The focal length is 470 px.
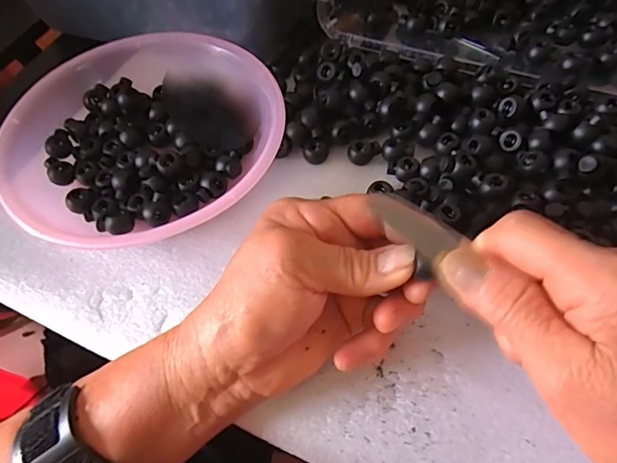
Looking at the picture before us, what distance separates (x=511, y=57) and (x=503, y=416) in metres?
0.266

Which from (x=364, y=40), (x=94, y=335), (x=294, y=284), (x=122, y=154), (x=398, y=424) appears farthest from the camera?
(x=364, y=40)

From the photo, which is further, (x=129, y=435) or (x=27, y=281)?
(x=27, y=281)

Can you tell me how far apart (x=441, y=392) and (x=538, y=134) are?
175 millimetres

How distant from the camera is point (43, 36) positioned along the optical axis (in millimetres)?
480

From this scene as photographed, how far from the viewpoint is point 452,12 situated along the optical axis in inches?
14.30

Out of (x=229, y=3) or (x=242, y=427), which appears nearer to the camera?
(x=242, y=427)

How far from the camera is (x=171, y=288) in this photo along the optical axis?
29.2cm

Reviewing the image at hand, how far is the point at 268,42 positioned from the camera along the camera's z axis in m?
0.373

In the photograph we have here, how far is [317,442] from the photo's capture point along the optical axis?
0.240 m

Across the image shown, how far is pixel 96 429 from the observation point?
217 mm

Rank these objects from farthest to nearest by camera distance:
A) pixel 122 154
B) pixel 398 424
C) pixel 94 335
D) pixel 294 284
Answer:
pixel 122 154, pixel 94 335, pixel 398 424, pixel 294 284

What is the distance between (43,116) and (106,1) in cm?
11.6

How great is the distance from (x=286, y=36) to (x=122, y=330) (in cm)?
26.8

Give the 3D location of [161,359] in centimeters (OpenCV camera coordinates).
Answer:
(-6.9, 6.1, 22.1)

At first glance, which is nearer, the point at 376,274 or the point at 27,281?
the point at 376,274

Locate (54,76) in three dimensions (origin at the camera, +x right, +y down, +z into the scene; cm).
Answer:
(-18.9, -11.5, 34.8)

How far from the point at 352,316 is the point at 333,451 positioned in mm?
68

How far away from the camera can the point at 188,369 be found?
0.215m

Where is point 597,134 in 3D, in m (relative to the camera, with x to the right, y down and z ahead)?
(0.184, -0.061, 0.297)

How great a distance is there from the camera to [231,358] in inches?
8.27

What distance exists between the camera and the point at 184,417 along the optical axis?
223 mm

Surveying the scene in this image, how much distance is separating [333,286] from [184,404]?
0.294 ft
